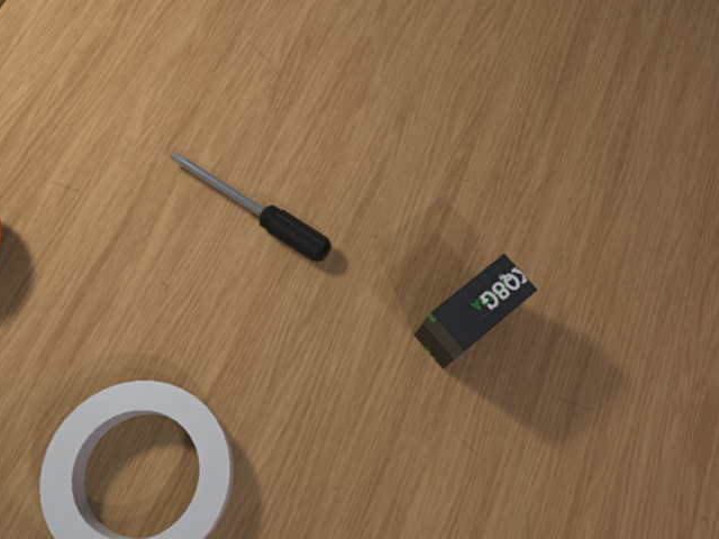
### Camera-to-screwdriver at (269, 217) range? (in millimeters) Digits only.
453

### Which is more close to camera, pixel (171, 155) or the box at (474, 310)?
box at (474, 310)

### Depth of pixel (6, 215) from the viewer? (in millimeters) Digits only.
455

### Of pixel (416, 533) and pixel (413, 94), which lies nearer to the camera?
pixel (416, 533)

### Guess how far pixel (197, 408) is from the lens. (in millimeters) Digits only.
401

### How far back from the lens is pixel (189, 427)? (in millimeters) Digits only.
397

